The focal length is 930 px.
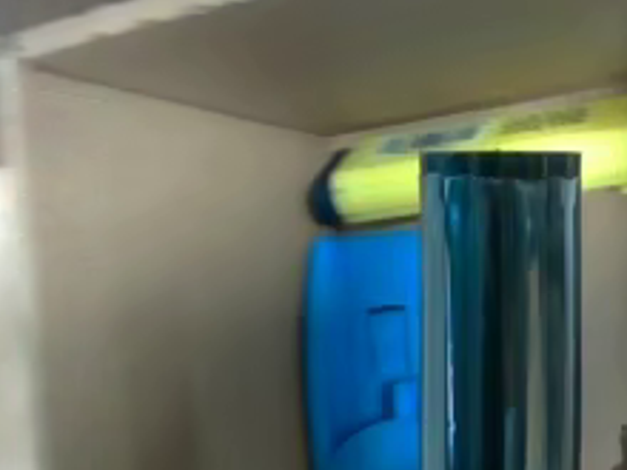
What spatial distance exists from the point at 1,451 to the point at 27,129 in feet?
0.49

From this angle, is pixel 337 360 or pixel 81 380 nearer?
pixel 81 380

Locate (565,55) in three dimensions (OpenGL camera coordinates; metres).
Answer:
(0.052, 0.037, -0.189)

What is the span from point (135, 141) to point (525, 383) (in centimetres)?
13.5

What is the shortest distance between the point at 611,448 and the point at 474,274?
0.481ft

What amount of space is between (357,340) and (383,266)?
0.064ft

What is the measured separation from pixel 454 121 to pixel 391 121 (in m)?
0.02

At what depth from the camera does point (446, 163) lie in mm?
81

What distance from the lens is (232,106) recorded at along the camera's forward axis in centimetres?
21.4

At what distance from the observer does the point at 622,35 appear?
0.577 ft

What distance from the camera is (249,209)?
22.5cm

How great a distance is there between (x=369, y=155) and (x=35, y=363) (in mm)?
94

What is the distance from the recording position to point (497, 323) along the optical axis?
0.08 m

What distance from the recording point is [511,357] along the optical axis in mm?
78

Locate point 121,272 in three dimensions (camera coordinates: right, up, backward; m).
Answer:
(-0.036, -0.008, -0.191)

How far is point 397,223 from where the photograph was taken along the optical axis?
23.0 cm

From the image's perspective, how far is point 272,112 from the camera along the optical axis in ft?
0.73

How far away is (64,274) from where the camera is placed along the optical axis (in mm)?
179

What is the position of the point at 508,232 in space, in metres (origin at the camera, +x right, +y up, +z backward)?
(0.017, 0.000, -0.078)
